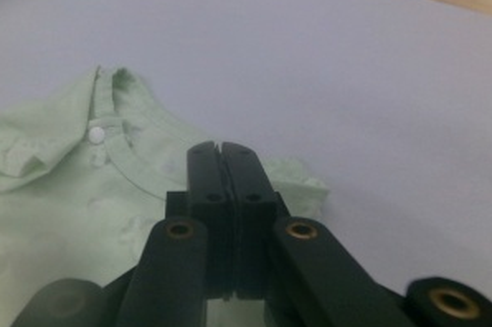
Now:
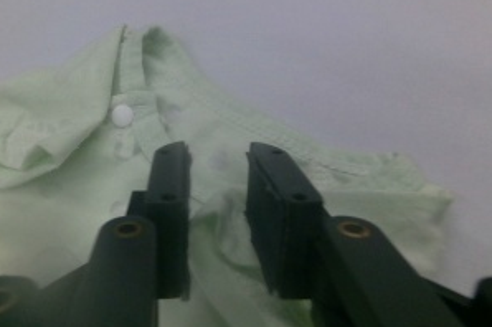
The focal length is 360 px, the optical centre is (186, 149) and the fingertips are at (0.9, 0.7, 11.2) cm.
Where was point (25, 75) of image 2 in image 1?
[20, 105]
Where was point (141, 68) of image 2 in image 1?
[111, 99]
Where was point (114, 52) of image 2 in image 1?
[91, 86]
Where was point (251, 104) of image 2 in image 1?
[194, 126]
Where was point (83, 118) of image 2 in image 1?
[66, 137]
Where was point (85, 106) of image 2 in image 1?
[68, 128]
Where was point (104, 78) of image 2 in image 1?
[83, 107]
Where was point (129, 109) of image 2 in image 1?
[102, 130]
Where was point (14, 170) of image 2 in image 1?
[12, 178]
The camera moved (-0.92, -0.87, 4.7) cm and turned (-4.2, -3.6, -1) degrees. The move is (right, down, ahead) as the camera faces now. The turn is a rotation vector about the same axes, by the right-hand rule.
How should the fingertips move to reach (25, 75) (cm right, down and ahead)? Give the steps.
Match in image 1: (20, 105)
Lens distortion: small
Without the rotation = (20, 105) rotated by (4.2, 3.6, 1) degrees = (46, 77)
Shift in x = 46 − 25 = 21 px
Pixels from centre = 46 − 186 = -140 px
Depth = (focal length × move right − pixels from centre × move ahead) / shift = (360 × (-0.92) − (-140) × 4.7) / 21 = (-331.2 − (-658)) / 21 = 326.8 / 21 = 15.6 cm
Right of the camera = (x − centre x) × depth / focal length = (25 − 186) × 15.6 / 360 = -7.0 cm
Down from the camera = (y − centre y) × depth / focal length = (75 − 149) × 15.6 / 360 = -3.2 cm
From the fingertips = (right, down, depth) − fingertips = (-7.0, -3.2, 15.6) − (0.9, 0.7, 11.2) = (-7.9, -3.9, 4.4) cm
If I closed now, would that point be between the fingertips? no
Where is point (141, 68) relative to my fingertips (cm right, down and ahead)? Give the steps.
Match in image 1: (111, 99)
Lens distortion: small
Without the rotation = (111, 99) rotated by (4.2, 3.6, 1) degrees = (135, 71)
Shift in x = 135 − 141 = -6 px, too small to triangulate
Estimated depth ≈ 15.1 cm
Right of the camera = (x − centre x) × depth / focal length = (141 − 186) × 15.1 / 360 = -1.9 cm
Down from the camera = (y − centre y) × depth / focal length = (68 − 149) × 15.1 / 360 = -3.4 cm
From the fingertips = (right, down, depth) − fingertips = (-1.9, -3.4, 15.1) − (0.9, 0.7, 11.2) = (-2.8, -4.1, 3.9) cm
If I closed now, would that point be between the fingertips? no
